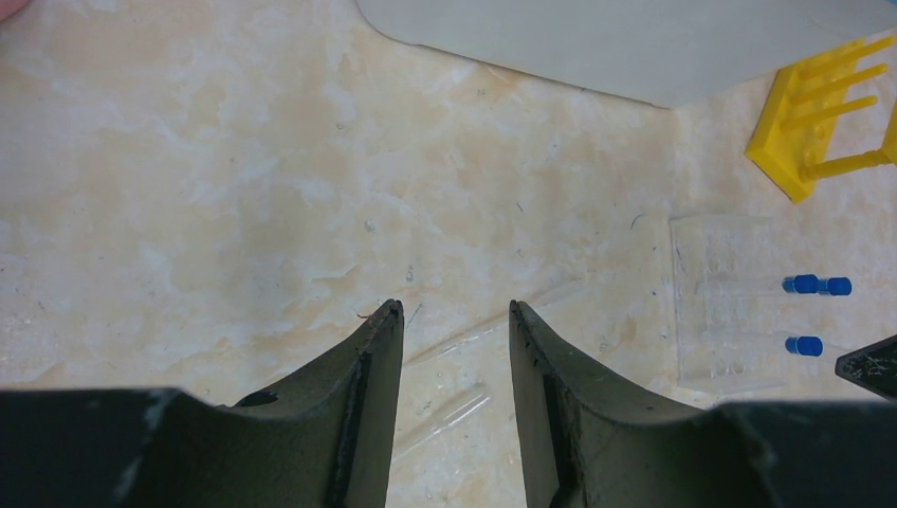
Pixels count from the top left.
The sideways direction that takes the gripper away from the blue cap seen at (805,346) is left.
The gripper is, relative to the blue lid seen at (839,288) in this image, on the left.
